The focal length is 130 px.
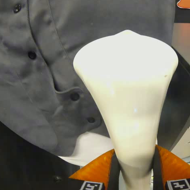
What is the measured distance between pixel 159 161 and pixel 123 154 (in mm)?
35

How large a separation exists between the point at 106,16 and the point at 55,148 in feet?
1.32

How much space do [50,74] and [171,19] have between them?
214 millimetres

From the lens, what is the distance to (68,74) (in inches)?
8.41

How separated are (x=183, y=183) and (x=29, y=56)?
0.832ft

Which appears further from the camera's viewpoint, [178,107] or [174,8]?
[178,107]

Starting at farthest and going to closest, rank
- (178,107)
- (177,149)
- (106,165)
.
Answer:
(177,149) → (178,107) → (106,165)

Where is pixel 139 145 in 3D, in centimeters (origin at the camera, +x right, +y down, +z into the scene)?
(3.8, 5.2, 10.6)

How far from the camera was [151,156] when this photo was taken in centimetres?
10.8

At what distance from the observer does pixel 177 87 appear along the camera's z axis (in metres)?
0.22

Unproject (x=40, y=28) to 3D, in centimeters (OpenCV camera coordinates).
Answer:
(-9.2, -11.2, 16.4)

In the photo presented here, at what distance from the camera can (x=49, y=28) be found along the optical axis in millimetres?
166

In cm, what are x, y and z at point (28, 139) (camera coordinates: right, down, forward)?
(-21.5, 14.6, 34.0)

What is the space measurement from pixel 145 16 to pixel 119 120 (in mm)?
162

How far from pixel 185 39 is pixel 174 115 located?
21.3cm

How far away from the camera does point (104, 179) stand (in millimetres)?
81

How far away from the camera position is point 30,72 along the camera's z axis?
0.21 meters

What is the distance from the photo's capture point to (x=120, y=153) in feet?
0.37

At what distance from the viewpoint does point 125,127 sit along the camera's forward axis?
0.357 ft

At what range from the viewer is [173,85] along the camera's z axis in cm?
23.2

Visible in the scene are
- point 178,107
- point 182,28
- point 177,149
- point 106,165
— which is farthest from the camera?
point 177,149

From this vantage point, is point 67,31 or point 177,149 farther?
point 177,149

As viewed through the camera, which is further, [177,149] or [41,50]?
[177,149]
